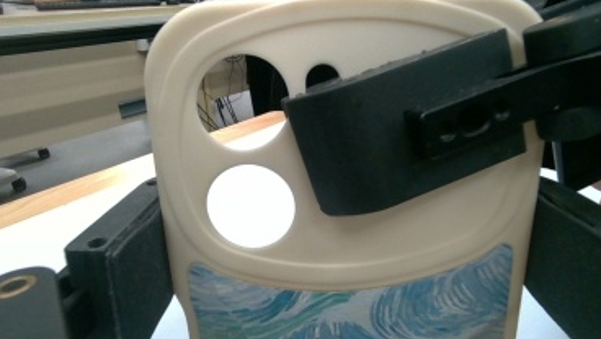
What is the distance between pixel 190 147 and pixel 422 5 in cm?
5.0

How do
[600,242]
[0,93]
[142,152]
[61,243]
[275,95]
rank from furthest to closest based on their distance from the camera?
[142,152], [275,95], [0,93], [61,243], [600,242]

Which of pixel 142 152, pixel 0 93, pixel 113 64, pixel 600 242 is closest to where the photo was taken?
pixel 600 242

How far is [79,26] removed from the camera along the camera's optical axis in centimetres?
116.5

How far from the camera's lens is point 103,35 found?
38.32 inches

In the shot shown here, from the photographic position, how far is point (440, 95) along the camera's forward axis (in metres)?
0.07

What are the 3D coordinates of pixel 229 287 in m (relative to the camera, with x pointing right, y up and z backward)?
(-0.015, -0.025, -0.075)

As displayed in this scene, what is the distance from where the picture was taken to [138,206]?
0.08m

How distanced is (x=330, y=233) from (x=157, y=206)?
0.124ft

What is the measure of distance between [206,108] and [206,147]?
67.81 inches

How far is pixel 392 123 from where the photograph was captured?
6.7 cm

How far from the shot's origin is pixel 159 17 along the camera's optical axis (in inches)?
51.63

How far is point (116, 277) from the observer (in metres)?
0.06

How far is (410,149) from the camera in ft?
0.21

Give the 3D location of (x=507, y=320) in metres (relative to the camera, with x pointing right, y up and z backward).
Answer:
(0.046, -0.034, -0.079)

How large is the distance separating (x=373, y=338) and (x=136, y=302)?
0.05m

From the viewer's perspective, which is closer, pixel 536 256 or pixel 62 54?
pixel 536 256

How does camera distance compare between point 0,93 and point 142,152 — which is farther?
point 142,152

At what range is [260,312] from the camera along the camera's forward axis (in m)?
0.07

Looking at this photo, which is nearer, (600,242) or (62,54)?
(600,242)

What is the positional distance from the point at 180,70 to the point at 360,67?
33 millimetres

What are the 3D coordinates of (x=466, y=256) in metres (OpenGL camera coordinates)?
(0.034, -0.018, -0.071)

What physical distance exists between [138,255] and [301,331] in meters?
0.04
